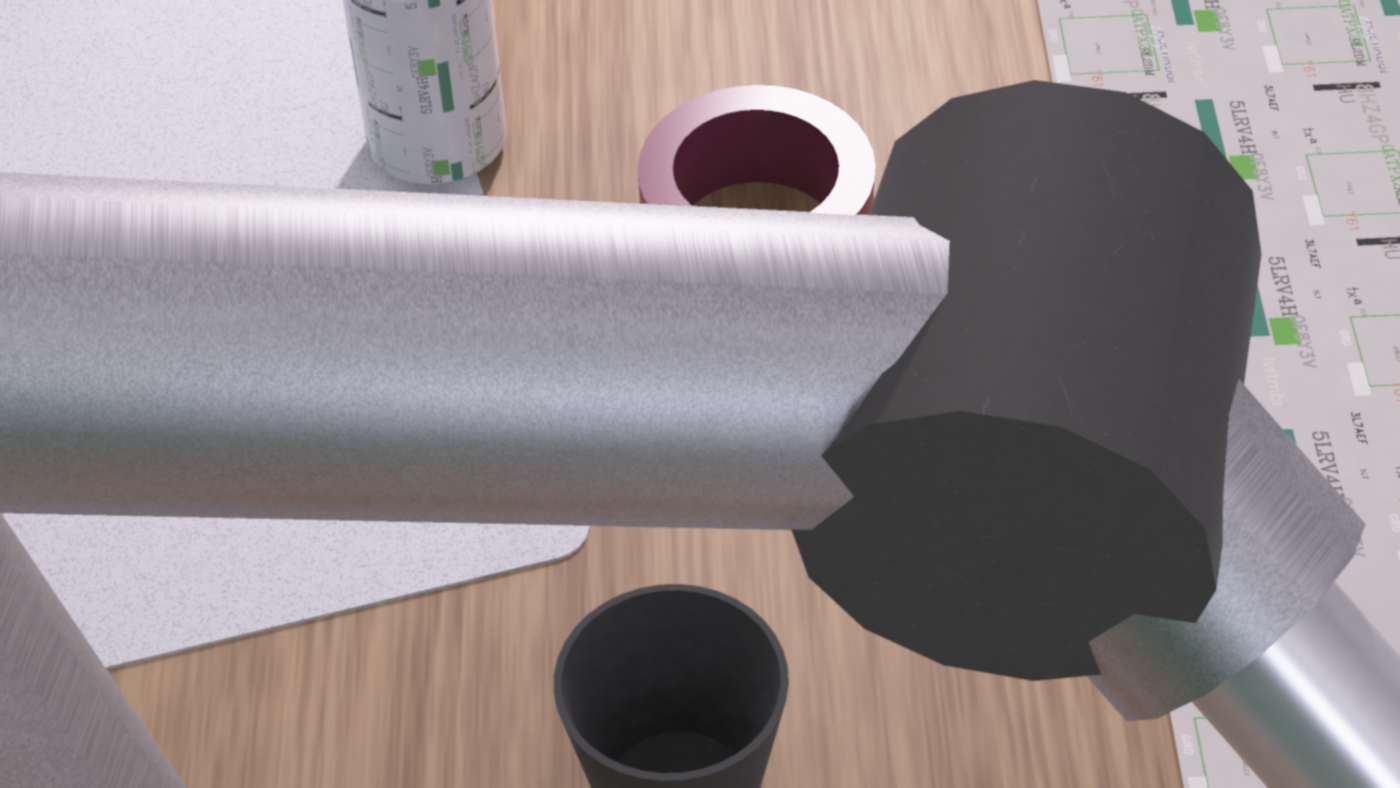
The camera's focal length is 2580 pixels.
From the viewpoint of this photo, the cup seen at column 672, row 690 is 1012mm away.
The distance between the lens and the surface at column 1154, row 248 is 541mm.
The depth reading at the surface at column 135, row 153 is 1252mm.
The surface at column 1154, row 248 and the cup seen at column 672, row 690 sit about 504mm from each other.
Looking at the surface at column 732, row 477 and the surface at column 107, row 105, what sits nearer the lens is the surface at column 732, row 477.
